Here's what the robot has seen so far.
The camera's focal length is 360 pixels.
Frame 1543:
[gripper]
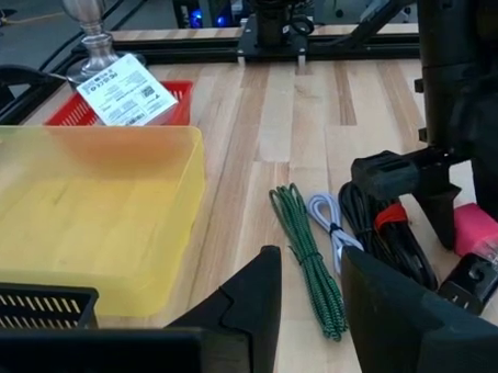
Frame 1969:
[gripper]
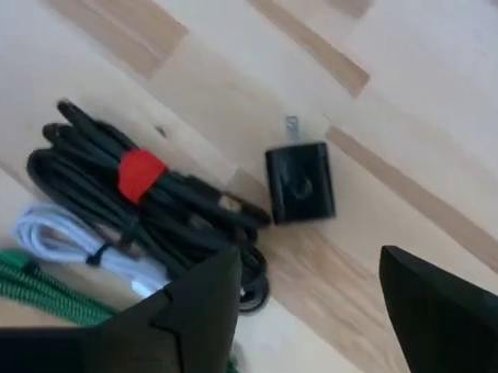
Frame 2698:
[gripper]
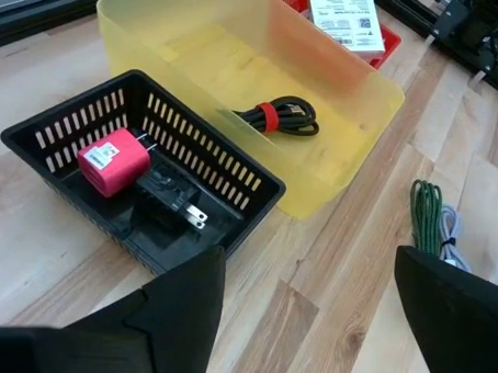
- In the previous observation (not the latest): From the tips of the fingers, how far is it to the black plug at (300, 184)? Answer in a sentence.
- The black plug at (300, 184) lies roughly 6.7 cm from the fingertips.
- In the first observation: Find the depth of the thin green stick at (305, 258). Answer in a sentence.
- The depth of the thin green stick at (305, 258) is 30.5 cm.
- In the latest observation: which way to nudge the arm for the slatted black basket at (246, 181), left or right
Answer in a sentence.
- With respect to the fingers, the slatted black basket at (246, 181) is located on the left.
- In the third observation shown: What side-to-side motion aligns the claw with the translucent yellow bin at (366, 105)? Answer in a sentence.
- To be in line with the translucent yellow bin at (366, 105), the fingertips should slide 8.7 cm to the right.
